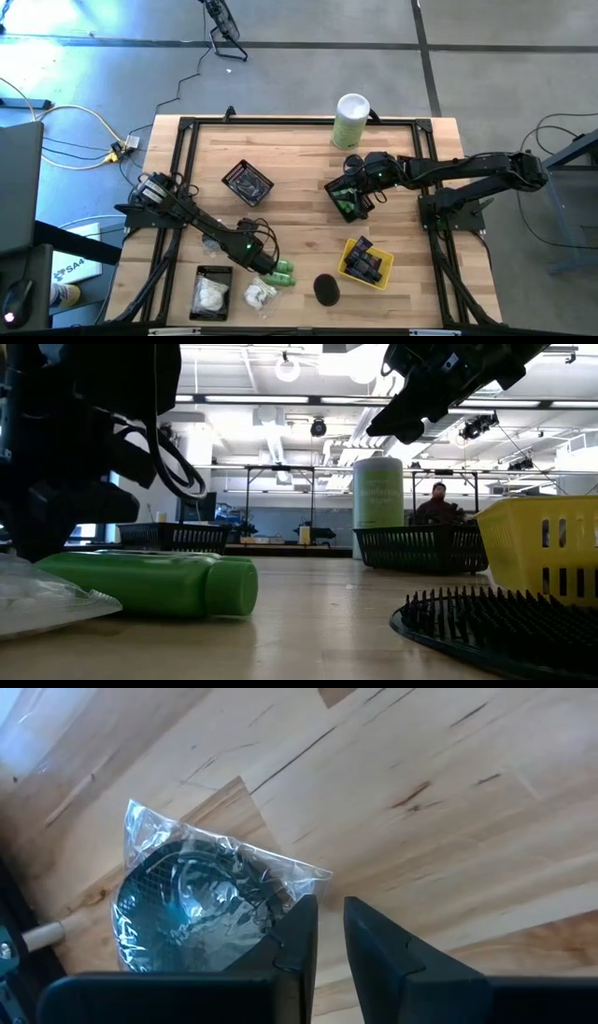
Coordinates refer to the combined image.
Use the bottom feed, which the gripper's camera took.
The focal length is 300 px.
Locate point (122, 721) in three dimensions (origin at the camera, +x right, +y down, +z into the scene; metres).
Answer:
(-0.076, -0.058, 0.127)

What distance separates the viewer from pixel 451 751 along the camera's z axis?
8.8 cm

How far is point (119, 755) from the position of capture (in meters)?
0.131

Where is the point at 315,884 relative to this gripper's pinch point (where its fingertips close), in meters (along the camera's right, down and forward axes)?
(-0.005, -0.009, 0.003)

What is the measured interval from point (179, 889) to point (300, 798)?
6.7cm

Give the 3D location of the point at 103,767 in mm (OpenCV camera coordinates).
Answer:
(-90, -42, 136)

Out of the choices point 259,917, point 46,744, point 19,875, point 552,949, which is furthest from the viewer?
point 19,875

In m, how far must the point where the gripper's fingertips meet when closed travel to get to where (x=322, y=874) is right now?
0.014

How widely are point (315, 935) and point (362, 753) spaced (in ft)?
0.193

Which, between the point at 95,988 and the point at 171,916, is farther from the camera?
the point at 171,916

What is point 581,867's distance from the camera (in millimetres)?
84

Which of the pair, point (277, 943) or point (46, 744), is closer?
point (277, 943)

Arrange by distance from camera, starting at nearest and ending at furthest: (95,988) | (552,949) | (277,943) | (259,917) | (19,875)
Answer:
(95,988) < (277,943) < (552,949) < (259,917) < (19,875)

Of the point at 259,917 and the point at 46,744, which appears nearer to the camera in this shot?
the point at 259,917

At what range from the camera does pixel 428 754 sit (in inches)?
3.55

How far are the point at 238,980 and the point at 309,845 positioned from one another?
7.9cm

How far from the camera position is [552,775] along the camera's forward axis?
81mm

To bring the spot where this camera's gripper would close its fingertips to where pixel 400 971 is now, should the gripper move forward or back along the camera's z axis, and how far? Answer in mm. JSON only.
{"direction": "back", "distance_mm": 52}

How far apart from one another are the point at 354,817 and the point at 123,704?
107 mm

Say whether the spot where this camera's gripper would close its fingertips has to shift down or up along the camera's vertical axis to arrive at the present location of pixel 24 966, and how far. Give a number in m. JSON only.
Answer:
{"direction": "down", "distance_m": 0.044}

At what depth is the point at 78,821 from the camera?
15.1 centimetres

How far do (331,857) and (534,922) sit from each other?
0.215 feet

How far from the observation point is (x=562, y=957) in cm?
9.1

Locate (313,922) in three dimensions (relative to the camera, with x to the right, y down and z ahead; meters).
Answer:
(0.003, 0.017, 0.082)

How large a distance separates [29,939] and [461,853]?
0.223m

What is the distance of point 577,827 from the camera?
8.2 centimetres

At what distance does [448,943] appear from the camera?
0.102 meters
